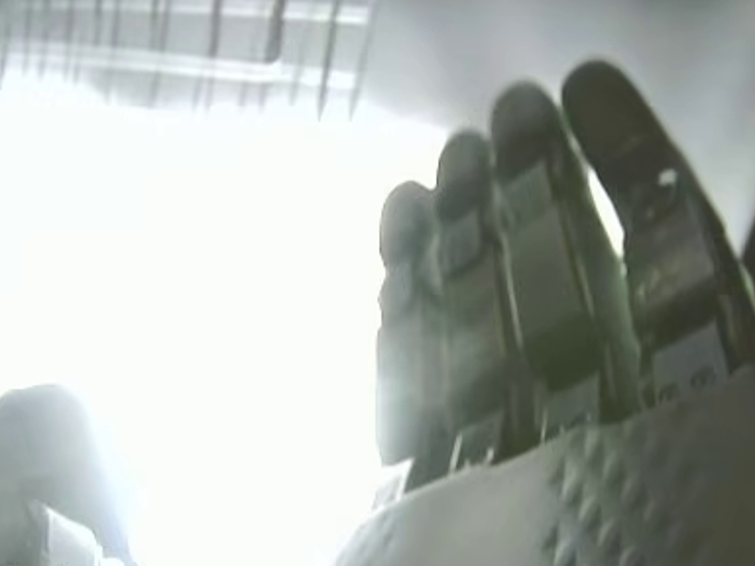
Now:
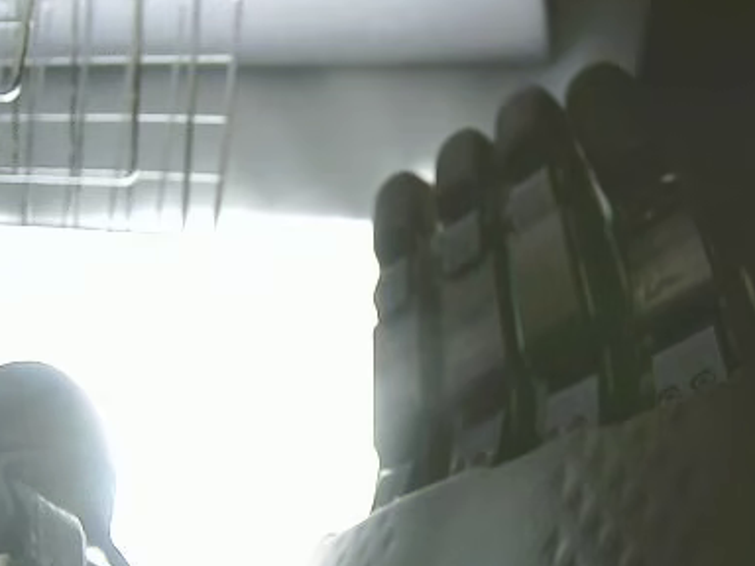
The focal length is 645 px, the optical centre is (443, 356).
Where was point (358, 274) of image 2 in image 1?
hidden
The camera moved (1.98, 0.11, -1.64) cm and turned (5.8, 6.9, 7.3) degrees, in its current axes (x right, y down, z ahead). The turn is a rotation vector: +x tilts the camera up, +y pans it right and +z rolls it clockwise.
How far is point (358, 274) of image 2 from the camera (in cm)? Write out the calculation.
Same point in image 1: hidden, so can't triangulate
Depth ≈ 41.9 cm
